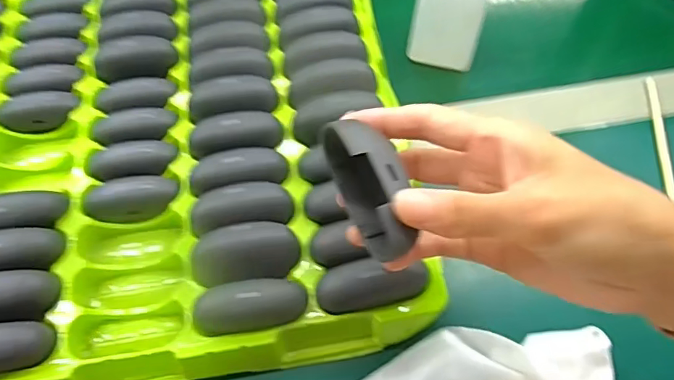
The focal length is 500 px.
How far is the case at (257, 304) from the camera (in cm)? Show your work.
Endpoints: (192, 313), (307, 299)
Physical size: about 6.7 cm
Size in pixels = sqrt((307 - 192)^2 + (313 - 299)^2) = 116 px
Depth = focal length * physical size / size in pixels = 500 * 6.7 / 116 = 28.9 cm
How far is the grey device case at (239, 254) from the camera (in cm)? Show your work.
Endpoints: (191, 261), (300, 247)
Physical size: about 6.8 cm
Size in pixels = sqrt((300 - 191)^2 + (261 - 247)^2) = 110 px
Depth = focal length * physical size / size in pixels = 500 * 6.8 / 110 = 30.9 cm
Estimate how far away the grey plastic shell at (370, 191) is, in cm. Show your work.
Endpoints: (342, 119), (400, 258)
Physical size: about 6.9 cm
Size in pixels = sqrt((400 - 342)^2 + (258 - 119)^2) = 151 px
Depth = focal length * physical size / size in pixels = 500 * 6.9 / 151 = 22.8 cm
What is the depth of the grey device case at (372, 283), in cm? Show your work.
Endpoints: (316, 294), (428, 271)
Physical size: about 6.8 cm
Size in pixels = sqrt((428 - 316)^2 + (294 - 271)^2) = 114 px
Depth = focal length * physical size / size in pixels = 500 * 6.8 / 114 = 29.8 cm
